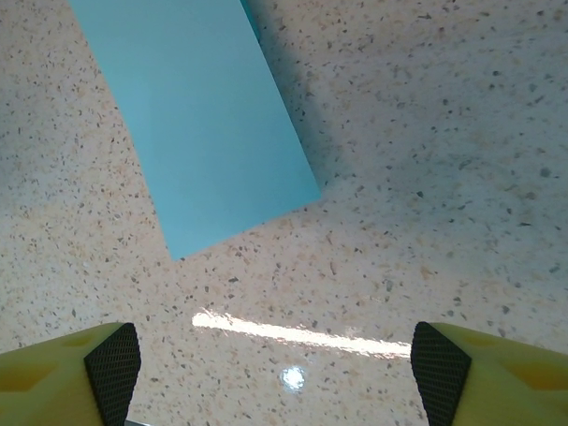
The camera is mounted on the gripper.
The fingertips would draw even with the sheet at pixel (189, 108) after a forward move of 12.0 cm.
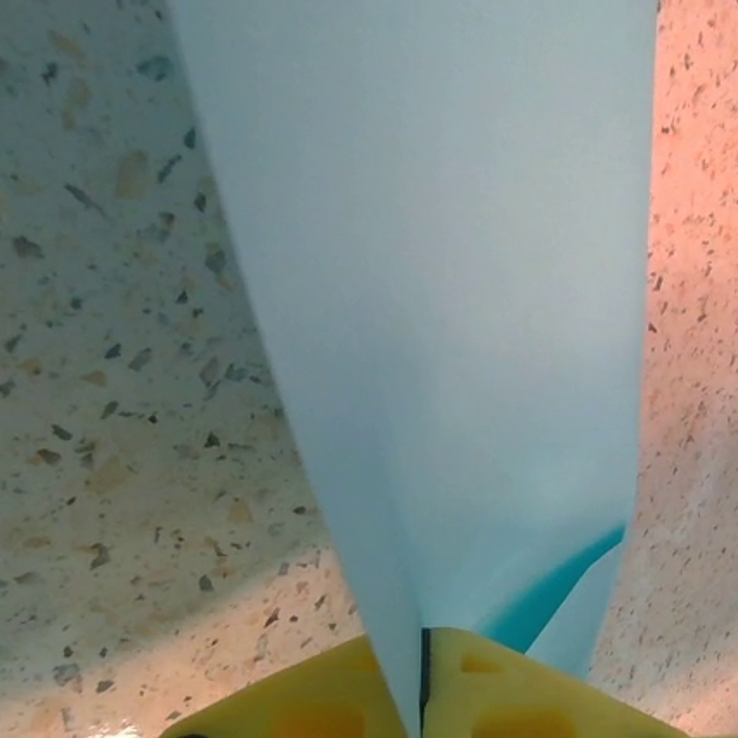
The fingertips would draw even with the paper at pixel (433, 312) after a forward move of 3.9 cm.
